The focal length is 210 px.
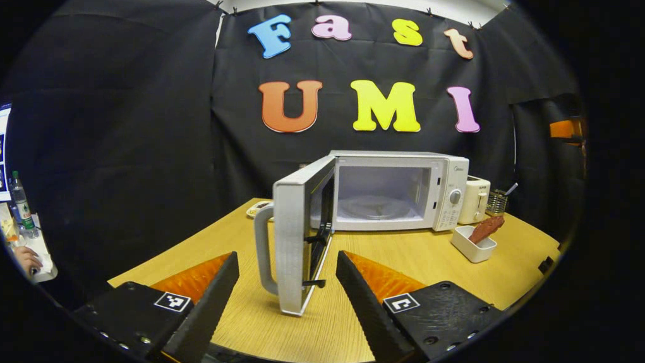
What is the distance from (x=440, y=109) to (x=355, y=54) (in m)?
0.54

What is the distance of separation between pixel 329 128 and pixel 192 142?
0.63 meters

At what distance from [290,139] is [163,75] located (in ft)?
2.23

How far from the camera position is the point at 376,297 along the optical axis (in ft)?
0.28

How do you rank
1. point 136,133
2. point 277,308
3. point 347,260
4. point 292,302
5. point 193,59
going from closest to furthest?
point 347,260 → point 292,302 → point 277,308 → point 136,133 → point 193,59

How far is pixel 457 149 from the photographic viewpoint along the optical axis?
858 millimetres

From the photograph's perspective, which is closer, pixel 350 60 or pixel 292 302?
pixel 292 302

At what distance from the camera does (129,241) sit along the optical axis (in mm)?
467

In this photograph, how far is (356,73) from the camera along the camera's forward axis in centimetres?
86.5

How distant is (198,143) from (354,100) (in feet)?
2.52

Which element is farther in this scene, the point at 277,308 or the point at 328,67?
the point at 328,67

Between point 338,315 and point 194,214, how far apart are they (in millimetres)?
800

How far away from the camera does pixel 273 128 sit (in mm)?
886

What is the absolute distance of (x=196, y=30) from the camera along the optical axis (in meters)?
0.58

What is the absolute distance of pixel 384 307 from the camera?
7.5 centimetres

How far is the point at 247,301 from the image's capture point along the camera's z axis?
0.26 m

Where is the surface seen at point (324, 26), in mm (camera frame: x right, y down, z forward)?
(54, -955, 797)

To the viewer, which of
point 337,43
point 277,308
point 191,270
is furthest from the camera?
point 337,43

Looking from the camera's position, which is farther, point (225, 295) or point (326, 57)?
point (326, 57)

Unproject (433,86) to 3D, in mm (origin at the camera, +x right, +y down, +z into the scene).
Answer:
(616, -540, 845)

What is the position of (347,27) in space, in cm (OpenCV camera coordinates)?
(18.5, -94.8, 80.1)

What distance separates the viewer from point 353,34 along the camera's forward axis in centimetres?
80.9

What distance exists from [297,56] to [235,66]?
12.95 inches
